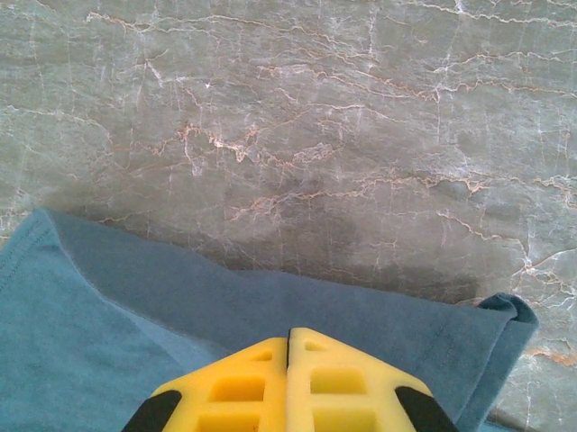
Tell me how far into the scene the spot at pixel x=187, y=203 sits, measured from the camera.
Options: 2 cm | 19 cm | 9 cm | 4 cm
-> 19 cm
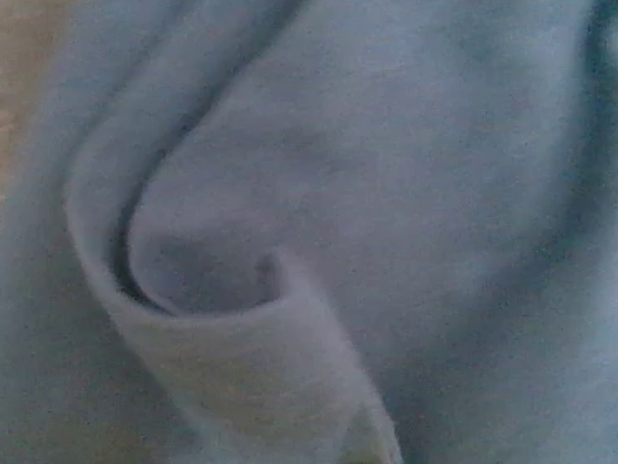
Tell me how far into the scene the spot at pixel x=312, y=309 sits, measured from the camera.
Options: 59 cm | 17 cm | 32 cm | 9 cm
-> 9 cm
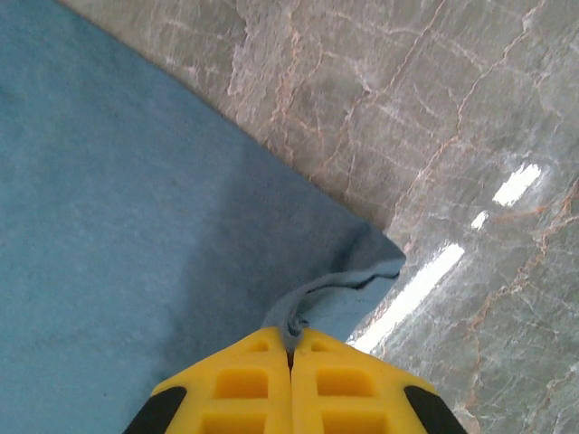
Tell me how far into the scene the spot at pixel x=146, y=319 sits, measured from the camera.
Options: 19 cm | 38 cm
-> 19 cm
